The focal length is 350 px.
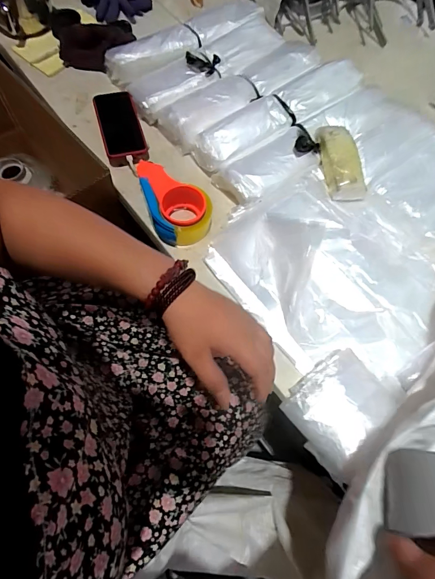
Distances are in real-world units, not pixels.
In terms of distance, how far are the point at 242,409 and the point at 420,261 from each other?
397mm

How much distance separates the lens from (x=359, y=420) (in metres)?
0.47

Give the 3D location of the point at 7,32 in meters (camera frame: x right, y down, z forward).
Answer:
(-0.499, -0.610, 0.795)

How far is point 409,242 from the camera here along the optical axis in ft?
2.05

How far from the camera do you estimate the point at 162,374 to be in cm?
53.3

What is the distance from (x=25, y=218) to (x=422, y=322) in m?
0.58

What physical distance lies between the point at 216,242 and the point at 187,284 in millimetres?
294

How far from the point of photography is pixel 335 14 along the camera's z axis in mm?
935

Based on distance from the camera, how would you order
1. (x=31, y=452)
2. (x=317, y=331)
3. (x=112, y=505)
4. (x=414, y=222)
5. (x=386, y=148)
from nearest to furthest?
(x=31, y=452) < (x=112, y=505) < (x=317, y=331) < (x=414, y=222) < (x=386, y=148)

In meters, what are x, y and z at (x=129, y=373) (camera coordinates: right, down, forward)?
(-0.138, 0.129, 0.529)

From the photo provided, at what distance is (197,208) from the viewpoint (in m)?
0.64

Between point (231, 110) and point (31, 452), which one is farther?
point (231, 110)

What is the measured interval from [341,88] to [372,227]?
1.098ft

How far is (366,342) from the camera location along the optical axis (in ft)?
1.82

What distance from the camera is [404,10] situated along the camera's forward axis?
960 mm

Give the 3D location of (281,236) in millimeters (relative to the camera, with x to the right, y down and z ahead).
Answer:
(103, -86, 571)

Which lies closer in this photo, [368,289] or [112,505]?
[112,505]

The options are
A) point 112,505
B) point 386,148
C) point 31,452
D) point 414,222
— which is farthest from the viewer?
point 386,148

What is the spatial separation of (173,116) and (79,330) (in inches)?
17.53

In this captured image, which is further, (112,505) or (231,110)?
(231,110)

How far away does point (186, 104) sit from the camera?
0.69 m

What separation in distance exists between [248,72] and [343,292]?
53.8 cm

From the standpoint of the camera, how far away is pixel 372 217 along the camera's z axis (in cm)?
64.7
